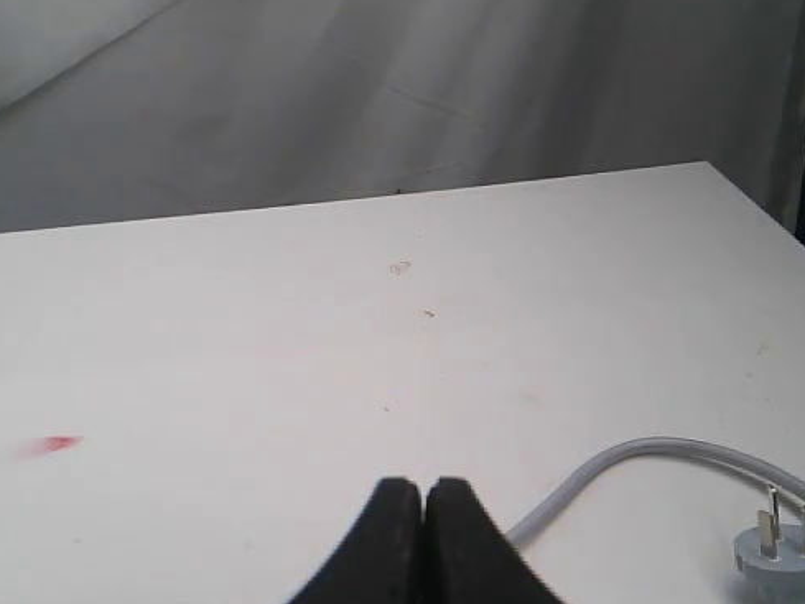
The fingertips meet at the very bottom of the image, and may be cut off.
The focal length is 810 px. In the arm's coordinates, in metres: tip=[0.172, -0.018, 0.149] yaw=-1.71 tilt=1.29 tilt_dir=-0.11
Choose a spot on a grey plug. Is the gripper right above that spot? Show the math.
Grey plug: at (784, 558)
Spot straight below the gripper: below the picture
Error right in the picture ≈ 0.125 m
Error up in the picture ≈ 0.116 m
Picture right, in the arm's axes = (cos(yaw), sin(yaw)) = (cos(-1.71), sin(-1.71)) = (-0.139, -0.990)
Picture up, in the arm's axes = (-sin(yaw), cos(yaw)) = (0.990, -0.139)
Move = error right × picture right + error up × picture up = 0.125 × (-0.139, -0.990) + 0.116 × (0.990, -0.139) = (0.097, -0.140) m
Target = tip + move = (0.172, -0.018) + (0.097, -0.140) = (0.269, -0.158) m
Length of the move = √(0.097² + (-0.140)²) = 0.170 m
Lined up (within 0.02 m)? 0.170 ≥ 0.02, so no
